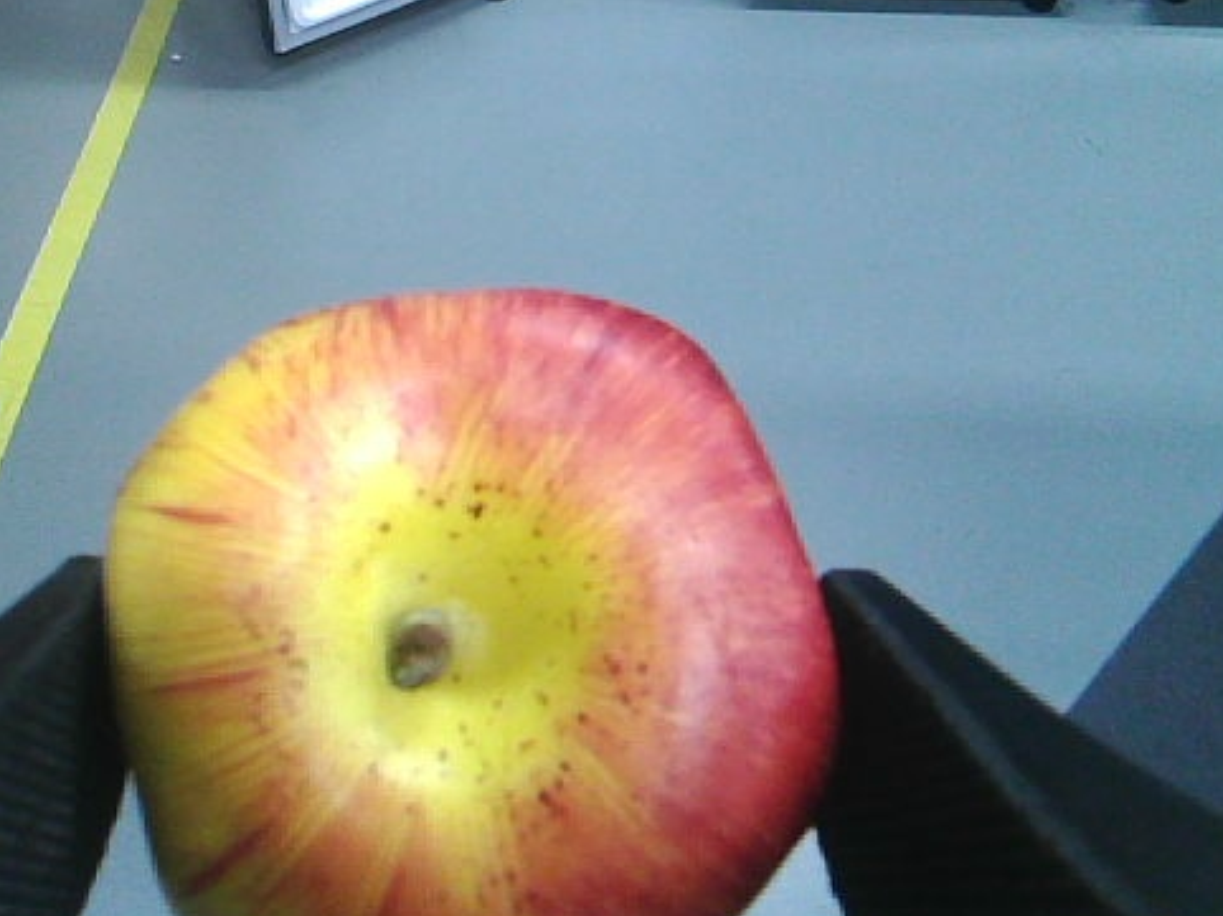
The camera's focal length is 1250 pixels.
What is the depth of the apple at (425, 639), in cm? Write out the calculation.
True size: about 6.1 cm
Endpoints: (112, 639), (830, 639)
Apparent size = 830 - 112 = 718 px
Depth = focal length * true size / apparent size = 1250 * 6.1 / 718 = 10.6 cm
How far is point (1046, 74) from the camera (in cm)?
178.5
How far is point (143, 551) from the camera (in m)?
0.11
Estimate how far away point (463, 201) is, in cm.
164.3
